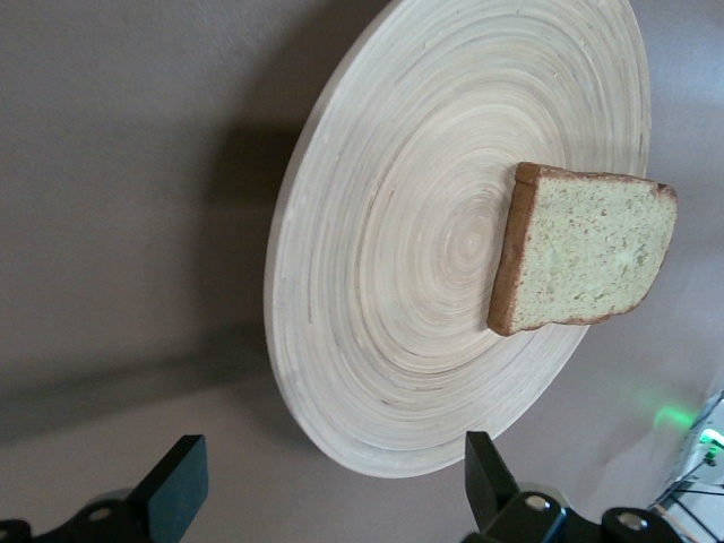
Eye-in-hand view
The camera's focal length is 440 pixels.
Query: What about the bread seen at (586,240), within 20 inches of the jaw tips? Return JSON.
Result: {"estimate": true}
